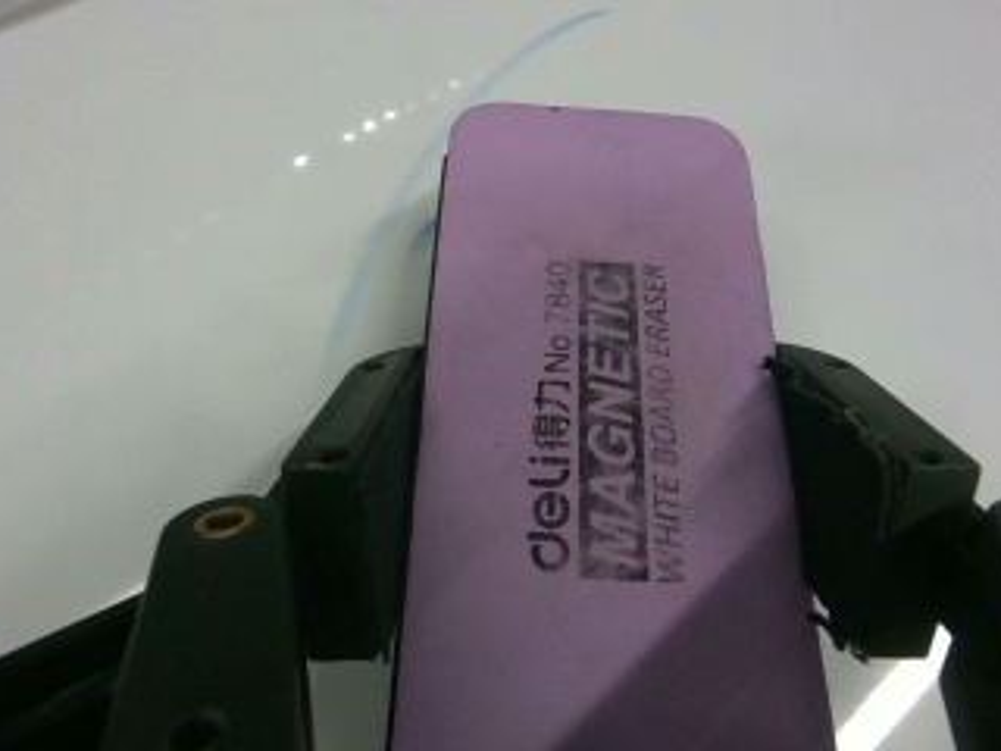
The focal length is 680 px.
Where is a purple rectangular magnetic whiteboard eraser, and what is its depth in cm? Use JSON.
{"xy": [608, 630], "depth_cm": 7.5}
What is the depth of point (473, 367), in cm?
8.6
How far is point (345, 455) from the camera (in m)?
0.07
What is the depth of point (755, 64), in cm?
16.5
